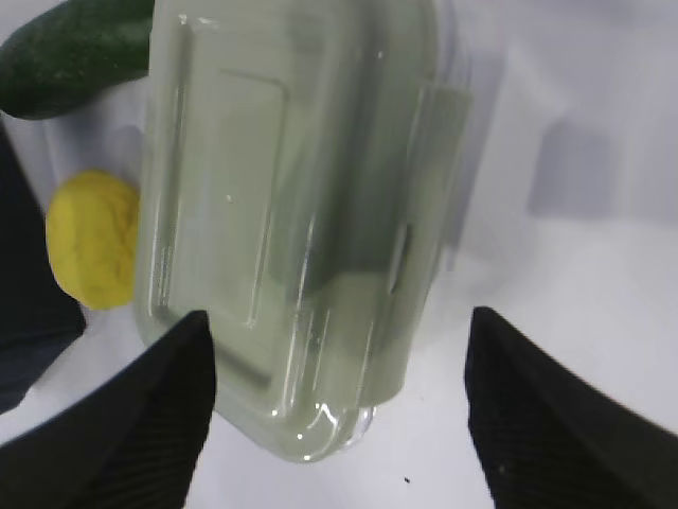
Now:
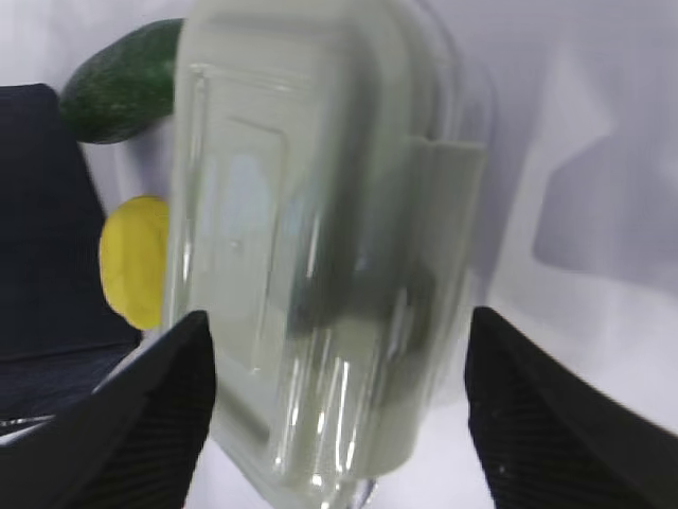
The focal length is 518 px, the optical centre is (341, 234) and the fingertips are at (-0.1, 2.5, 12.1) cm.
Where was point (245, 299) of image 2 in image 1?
[241, 255]
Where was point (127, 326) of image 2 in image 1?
[78, 308]
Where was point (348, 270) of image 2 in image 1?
[350, 226]
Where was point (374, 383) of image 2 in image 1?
[373, 332]
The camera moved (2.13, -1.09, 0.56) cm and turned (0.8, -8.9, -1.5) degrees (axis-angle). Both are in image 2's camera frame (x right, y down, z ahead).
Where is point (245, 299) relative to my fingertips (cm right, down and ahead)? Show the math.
In image 1: (241, 255)
Lens distortion: small
Without the rotation = (241, 255) rotated by (-0.8, 8.9, 1.5) degrees = (322, 260)
Shift in x = 322 - 245 = 77 px
Pixels from centre = 322 - 341 = -19 px
Depth = (focal length × move right - pixels from centre × move ahead) / shift = (518 × 2.13 - (-19) × 0.56) / 77 = (1103.34 - (-10.64)) / 77 = 1113.98 / 77 = 14.5 cm
Right of the camera = (x - centre x) × depth / focal length = (245 - 341) × 14.5 / 518 = -2.7 cm
Down from the camera = (y - centre y) × depth / focal length = (299 - 234) × 14.5 / 518 = 1.8 cm
Offset = (right, down, depth) - fingertips = (-2.7, 1.8, 14.5) - (-0.1, 2.5, 12.1) = (-2.6, -0.7, 2.4) cm
If I closed now, would that point be between the fingertips? no
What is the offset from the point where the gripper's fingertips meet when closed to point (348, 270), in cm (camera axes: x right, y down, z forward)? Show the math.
In image 1: (350, 226)
Lens distortion: small
Without the rotation = (350, 226) rotated by (-0.8, 8.9, 1.5) degrees = (431, 234)
Shift in x = 431 - 348 = 83 px
Pixels from centre = 431 - 341 = 90 px
Depth = (focal length × move right - pixels from centre × move ahead) / shift = (518 × 2.13 - 90 × 0.56) / 83 = (1103.34 - 50.4) / 83 = 1052.94 / 83 = 12.7 cm
Right of the camera = (x - centre x) × depth / focal length = (348 - 341) × 12.7 / 518 = 0.2 cm
Down from the camera = (y - centre y) × depth / focal length = (270 - 234) × 12.7 / 518 = 0.9 cm
Offset = (right, down, depth) - fingertips = (0.2, 0.9, 12.7) - (-0.1, 2.5, 12.1) = (0.3, -1.6, 0.6) cm
If I closed now, would that point be between the fingertips? maybe
